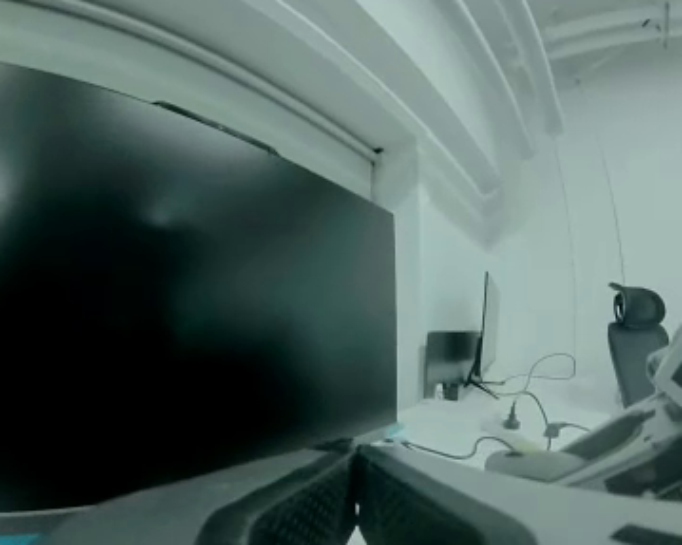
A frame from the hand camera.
Operator: Find the real distance, not the image one, between the point at (599, 390) and the point at (453, 54). Tell me briefly.
Robot: They're about 1.891 m apart.
Operator: Which one is closer up, the point at (599, 390) or the point at (451, 122)? Tell me briefly.
Robot: I'd say the point at (599, 390).
Operator: Need to know if the point at (299, 190) is further from the camera than the point at (428, 124). Return a boolean.
Robot: false
Operator: When you look at this picture and think about how far things are from the camera, which would you say is nearer, the point at (453, 54) or the point at (282, 433)? Tell me briefly.
Robot: Closer: the point at (282, 433)
